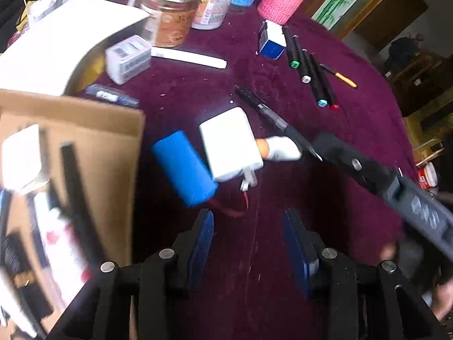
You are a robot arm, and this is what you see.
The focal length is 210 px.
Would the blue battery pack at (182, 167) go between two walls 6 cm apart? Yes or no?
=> Yes.
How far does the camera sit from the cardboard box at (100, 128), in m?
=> 0.150
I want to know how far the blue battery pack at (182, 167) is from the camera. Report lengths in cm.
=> 17.4
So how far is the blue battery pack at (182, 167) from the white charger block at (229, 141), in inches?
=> 1.9
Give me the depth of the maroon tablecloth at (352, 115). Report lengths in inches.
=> 14.5
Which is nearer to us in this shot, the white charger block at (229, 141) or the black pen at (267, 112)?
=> white charger block
